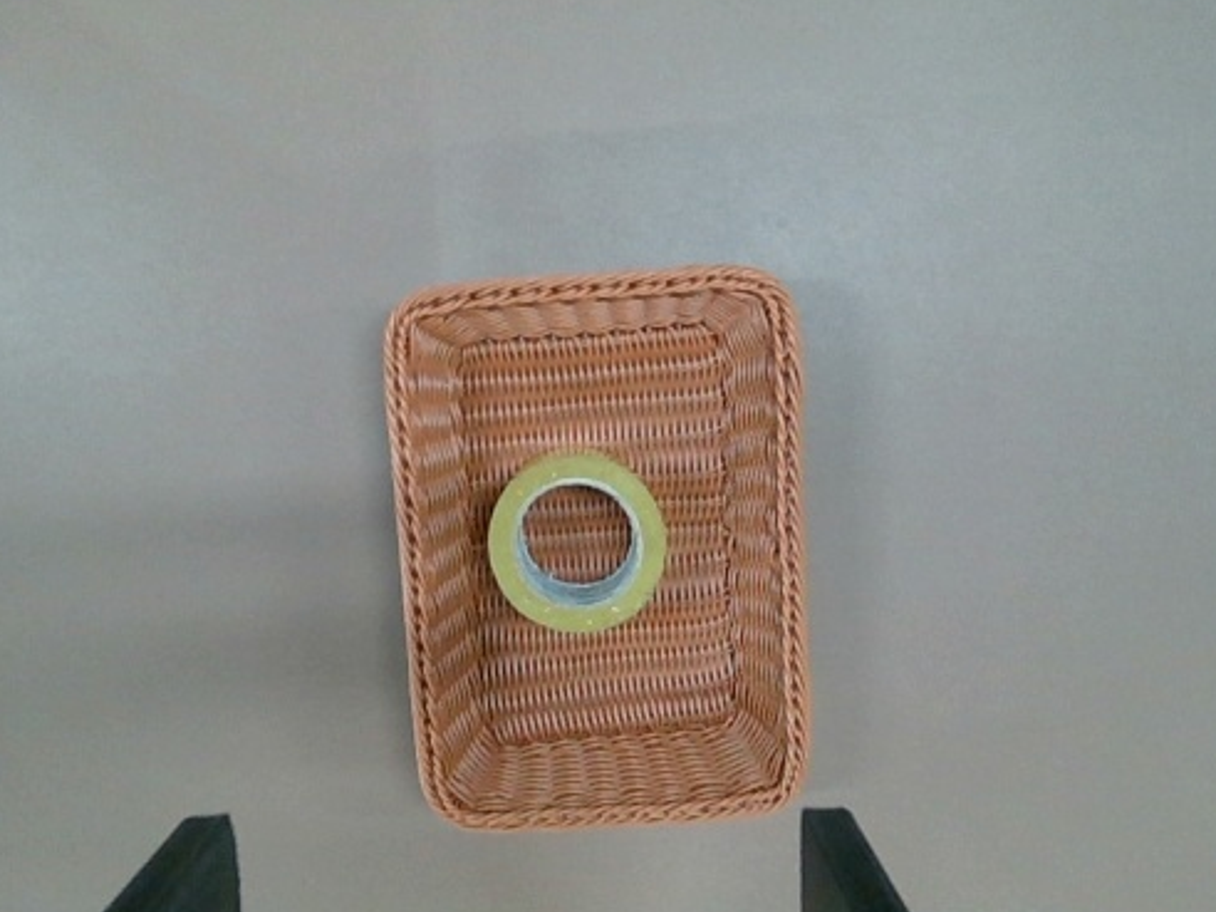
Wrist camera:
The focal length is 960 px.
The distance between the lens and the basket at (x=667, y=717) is 65.0 cm.
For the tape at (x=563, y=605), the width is 10.9 cm.
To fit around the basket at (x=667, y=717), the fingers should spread 24.1 cm.
